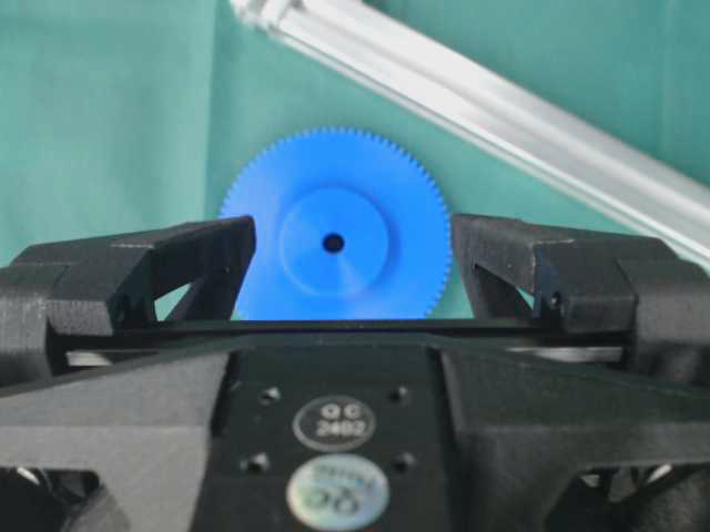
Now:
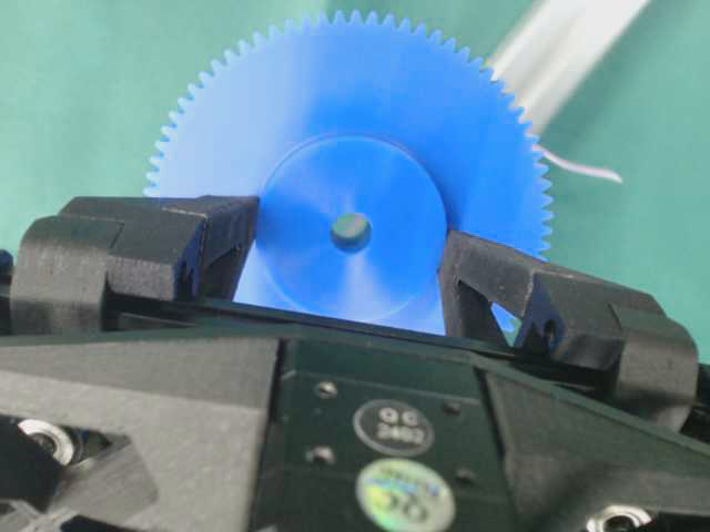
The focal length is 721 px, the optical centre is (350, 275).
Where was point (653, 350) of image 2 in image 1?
moved
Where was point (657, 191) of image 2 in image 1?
out of view
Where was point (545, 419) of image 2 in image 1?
moved
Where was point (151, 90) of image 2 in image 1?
out of view
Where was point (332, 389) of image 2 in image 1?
moved
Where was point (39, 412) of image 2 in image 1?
moved
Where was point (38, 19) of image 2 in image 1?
out of view
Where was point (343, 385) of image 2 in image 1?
moved
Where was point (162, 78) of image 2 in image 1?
out of view
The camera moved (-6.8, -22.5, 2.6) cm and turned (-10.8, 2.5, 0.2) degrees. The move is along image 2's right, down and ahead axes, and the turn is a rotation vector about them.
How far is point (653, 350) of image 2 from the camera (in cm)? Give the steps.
Match in image 1: it moved, so can't triangulate
Estimated depth ~ 11.7 cm
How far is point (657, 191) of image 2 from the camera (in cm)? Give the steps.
Match in image 1: out of view, so can't triangulate
Estimated depth ~ 29.7 cm
